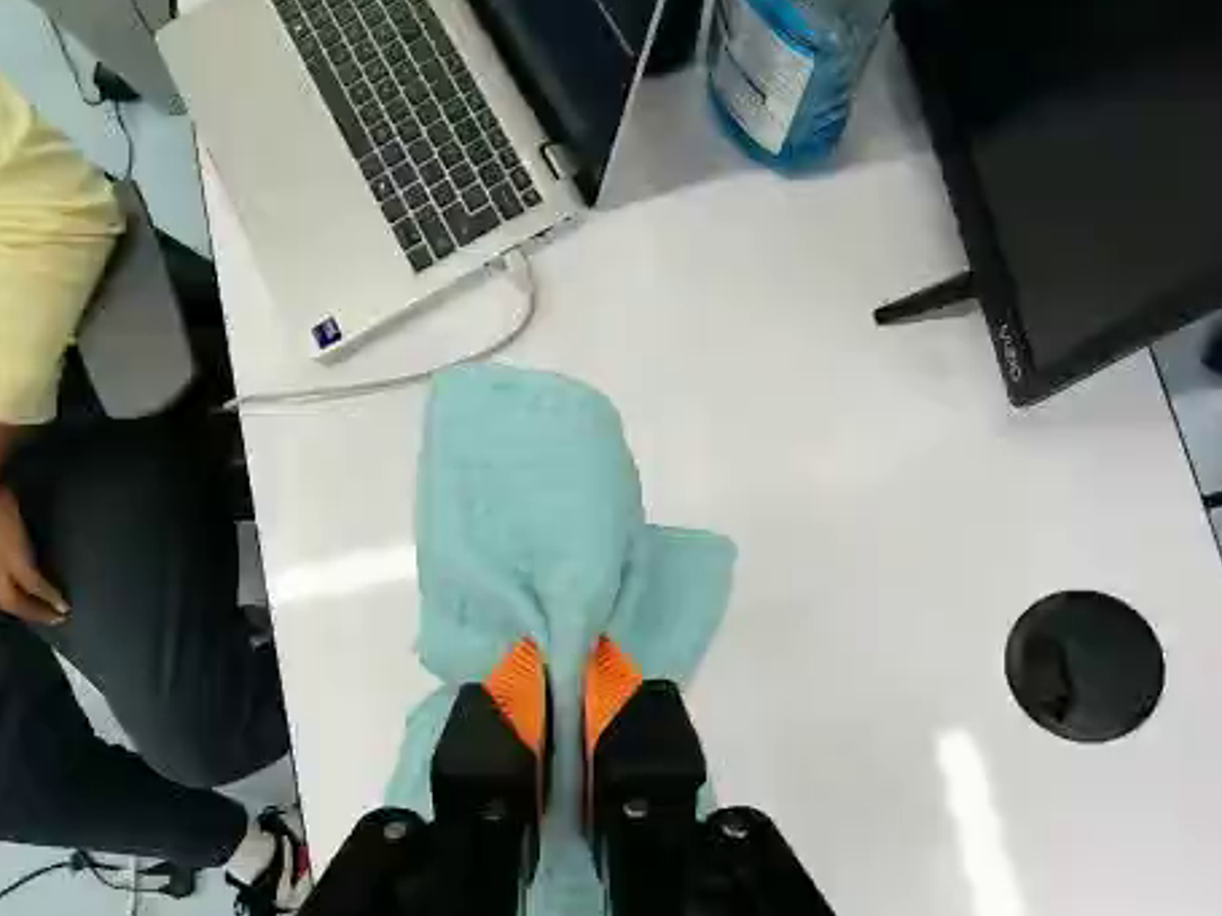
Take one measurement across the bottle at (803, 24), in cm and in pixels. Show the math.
Actual span: about 9.8 cm
Edge pixels: (714, 10), (876, 36)
Apparent span = sqrt((876 - 714)^2 + (36 - 10)^2) = 164 px
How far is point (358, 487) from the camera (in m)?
0.443
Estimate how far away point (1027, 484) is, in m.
0.398
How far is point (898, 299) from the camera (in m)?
0.409
